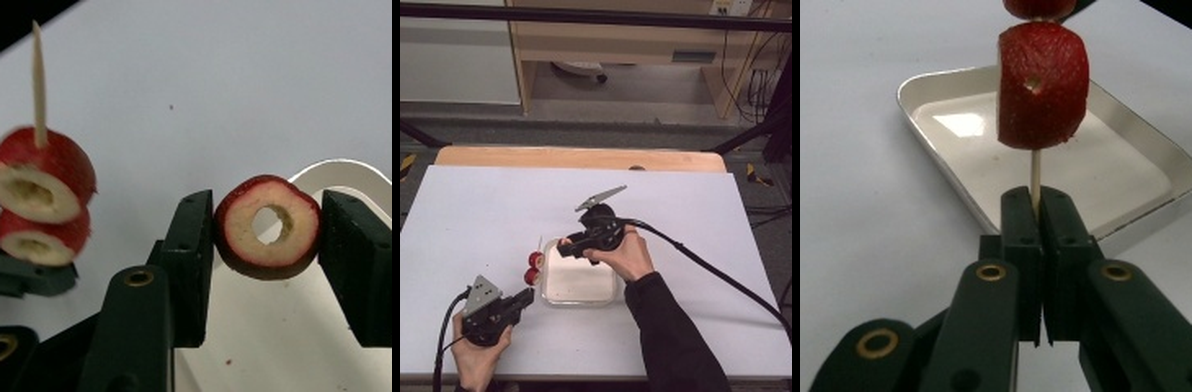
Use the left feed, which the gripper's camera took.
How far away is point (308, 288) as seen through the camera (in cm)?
17.5

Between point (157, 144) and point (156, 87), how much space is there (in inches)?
2.28

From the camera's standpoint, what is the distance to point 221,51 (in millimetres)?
282

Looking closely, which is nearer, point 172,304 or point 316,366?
point 172,304

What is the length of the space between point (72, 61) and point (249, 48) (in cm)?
17.6

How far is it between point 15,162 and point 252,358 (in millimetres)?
136

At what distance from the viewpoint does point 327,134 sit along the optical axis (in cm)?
21.2

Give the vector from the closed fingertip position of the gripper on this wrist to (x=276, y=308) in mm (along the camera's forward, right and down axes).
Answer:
(67, 20, 51)

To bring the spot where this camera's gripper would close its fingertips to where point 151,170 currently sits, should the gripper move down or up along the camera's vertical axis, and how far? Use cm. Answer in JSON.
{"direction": "up", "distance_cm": 2.4}

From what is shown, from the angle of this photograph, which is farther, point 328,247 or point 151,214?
point 151,214

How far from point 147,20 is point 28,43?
14.2 centimetres

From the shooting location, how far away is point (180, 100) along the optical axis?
0.27m

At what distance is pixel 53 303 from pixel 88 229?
124 mm

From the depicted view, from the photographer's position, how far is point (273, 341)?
171 millimetres

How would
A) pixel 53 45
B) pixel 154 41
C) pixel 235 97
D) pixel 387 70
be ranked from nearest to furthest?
pixel 387 70, pixel 235 97, pixel 154 41, pixel 53 45

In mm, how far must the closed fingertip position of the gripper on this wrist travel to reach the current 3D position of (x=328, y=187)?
100

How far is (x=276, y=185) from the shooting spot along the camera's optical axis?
8.0 centimetres

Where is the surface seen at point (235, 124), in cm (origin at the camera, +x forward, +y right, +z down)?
(24.3, 2.8, -4.9)

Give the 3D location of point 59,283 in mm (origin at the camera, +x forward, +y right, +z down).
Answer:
(160, -58, 38)

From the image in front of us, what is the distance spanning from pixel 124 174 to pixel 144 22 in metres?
0.17

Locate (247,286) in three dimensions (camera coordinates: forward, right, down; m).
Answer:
(0.188, 0.028, 0.048)

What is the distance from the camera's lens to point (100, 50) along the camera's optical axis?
1.123ft

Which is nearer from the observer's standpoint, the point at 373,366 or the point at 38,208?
the point at 38,208

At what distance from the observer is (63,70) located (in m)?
0.35

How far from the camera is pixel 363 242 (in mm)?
69

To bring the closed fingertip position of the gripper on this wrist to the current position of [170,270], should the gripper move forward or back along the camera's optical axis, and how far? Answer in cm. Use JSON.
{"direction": "back", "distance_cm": 4.0}

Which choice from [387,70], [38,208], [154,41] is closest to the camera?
[38,208]
